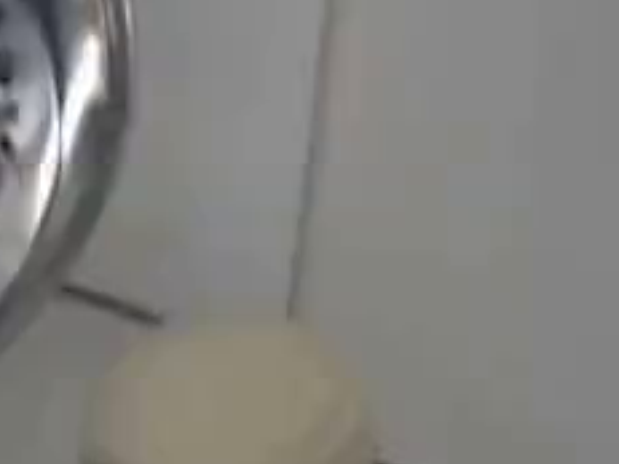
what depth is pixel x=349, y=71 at 553mm
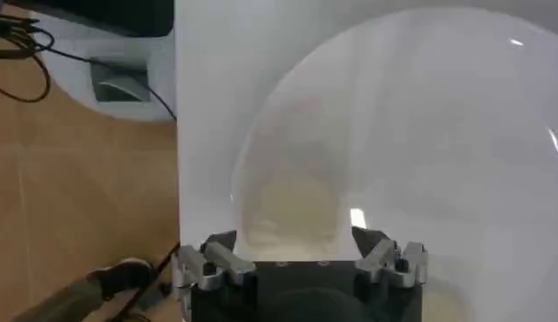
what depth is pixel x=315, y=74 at 223mm
